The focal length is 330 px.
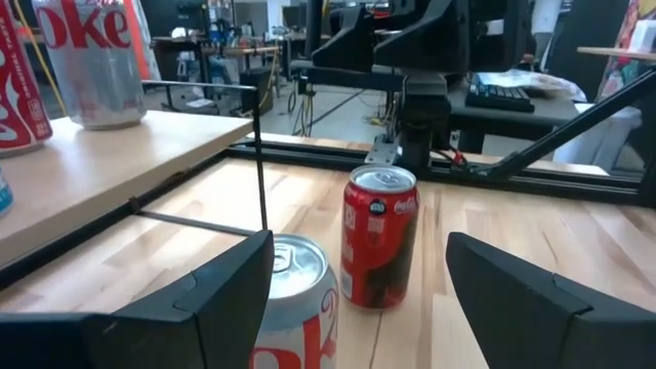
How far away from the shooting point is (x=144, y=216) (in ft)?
1.50

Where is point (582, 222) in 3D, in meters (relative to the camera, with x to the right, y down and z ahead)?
(0.353, 0.049, 0.460)

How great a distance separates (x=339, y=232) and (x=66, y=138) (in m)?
0.30

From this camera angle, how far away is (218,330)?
67 millimetres

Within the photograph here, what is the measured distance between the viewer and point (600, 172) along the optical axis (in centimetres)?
60.7

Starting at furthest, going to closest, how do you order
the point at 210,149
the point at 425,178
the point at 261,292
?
the point at 425,178 → the point at 210,149 → the point at 261,292

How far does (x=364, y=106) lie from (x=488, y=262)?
402.2cm

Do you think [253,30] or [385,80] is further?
[253,30]

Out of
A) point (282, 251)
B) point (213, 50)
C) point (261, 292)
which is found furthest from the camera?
point (213, 50)

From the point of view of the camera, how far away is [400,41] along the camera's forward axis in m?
0.23

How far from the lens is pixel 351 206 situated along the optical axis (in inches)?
10.70

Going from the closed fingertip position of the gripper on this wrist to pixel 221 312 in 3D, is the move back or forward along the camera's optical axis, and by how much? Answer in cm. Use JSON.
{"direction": "back", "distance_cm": 4.1}

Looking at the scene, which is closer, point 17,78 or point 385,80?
point 17,78

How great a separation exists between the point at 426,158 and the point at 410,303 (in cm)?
32.6

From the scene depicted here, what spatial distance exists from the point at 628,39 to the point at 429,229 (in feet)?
11.78

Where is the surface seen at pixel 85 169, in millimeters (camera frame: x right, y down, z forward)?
(-166, -12, 223)

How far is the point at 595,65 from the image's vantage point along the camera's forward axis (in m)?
3.04

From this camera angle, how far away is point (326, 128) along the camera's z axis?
3.13 m

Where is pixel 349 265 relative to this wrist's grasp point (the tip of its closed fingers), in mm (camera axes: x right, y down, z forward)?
(6, 51, 186)

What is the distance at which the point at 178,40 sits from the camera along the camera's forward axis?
4.34m

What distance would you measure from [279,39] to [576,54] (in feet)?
11.40

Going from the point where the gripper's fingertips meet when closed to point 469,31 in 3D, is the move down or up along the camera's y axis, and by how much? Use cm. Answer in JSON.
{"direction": "up", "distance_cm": 13.4}

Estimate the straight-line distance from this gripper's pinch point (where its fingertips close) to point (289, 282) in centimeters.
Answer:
6.5

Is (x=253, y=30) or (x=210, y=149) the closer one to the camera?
(x=210, y=149)

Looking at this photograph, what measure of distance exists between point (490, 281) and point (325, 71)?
1.03 m

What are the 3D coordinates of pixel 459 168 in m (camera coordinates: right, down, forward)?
(0.225, -0.034, 0.579)

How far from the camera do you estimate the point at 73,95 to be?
289 millimetres
